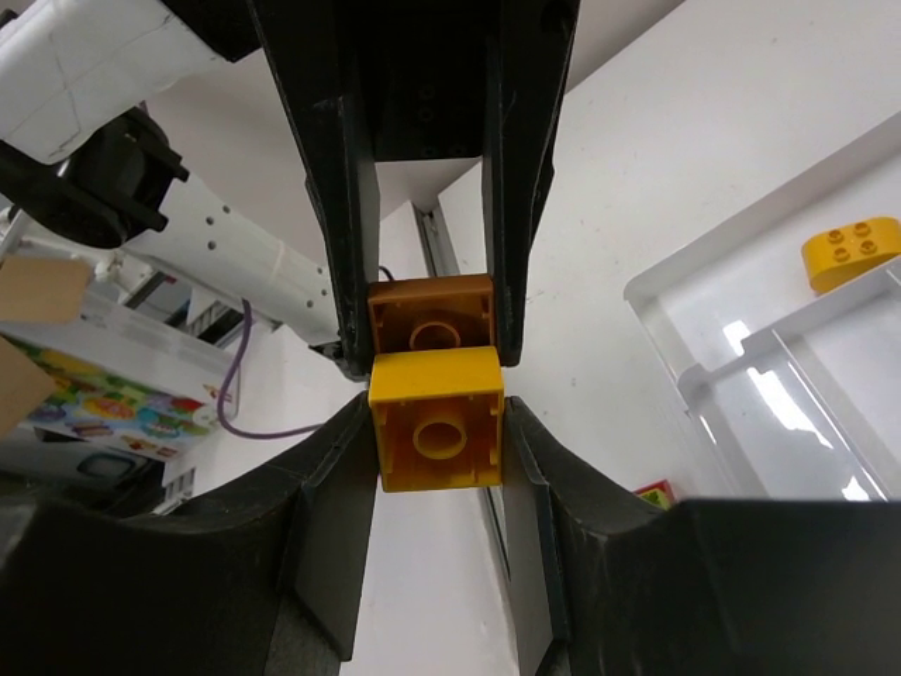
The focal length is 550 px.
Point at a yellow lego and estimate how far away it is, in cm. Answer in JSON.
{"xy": [839, 254], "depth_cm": 39.1}
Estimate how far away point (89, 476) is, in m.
2.632
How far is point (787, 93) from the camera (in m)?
0.520
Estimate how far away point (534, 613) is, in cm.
7.7
